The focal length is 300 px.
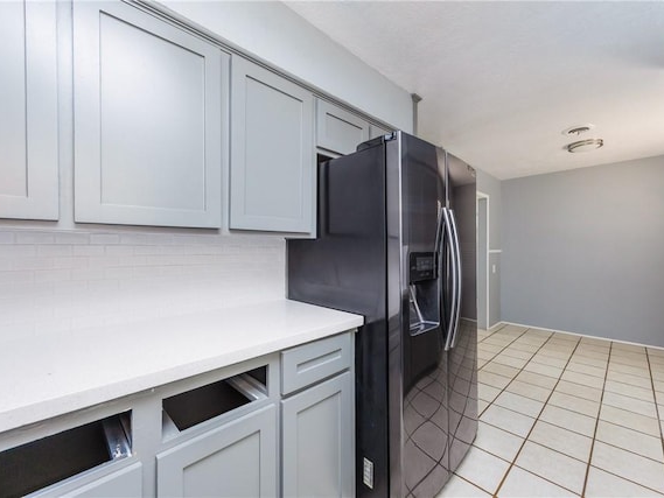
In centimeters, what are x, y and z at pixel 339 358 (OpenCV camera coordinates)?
(3, 49, 135)

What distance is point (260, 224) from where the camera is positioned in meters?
1.41

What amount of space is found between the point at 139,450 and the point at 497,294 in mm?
5226

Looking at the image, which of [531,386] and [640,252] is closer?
[531,386]

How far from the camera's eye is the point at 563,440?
1.98m

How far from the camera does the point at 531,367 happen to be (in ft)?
10.4

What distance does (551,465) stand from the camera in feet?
5.75

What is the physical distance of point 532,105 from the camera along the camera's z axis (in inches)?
95.8

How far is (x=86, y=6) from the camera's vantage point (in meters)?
0.97

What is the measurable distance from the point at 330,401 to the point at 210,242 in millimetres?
999

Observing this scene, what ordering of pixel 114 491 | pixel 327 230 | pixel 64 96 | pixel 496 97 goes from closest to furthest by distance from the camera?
pixel 114 491
pixel 64 96
pixel 327 230
pixel 496 97

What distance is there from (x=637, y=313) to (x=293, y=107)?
198 inches

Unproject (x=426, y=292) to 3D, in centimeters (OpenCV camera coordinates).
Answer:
(51, 23, 157)

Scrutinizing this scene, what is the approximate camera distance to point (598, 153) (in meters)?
3.61

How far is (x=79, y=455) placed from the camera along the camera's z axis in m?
0.91

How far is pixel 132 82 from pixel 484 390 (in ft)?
10.7

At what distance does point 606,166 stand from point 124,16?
5.40 metres

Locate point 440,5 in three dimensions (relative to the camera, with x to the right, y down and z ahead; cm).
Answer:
(55, -123, 149)

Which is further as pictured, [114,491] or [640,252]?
[640,252]

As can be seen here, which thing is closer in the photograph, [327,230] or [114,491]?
[114,491]

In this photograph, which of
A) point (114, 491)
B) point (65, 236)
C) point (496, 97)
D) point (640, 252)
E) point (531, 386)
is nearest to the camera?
point (114, 491)

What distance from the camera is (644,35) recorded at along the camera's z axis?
1.62 m

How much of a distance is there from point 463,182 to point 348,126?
76 cm
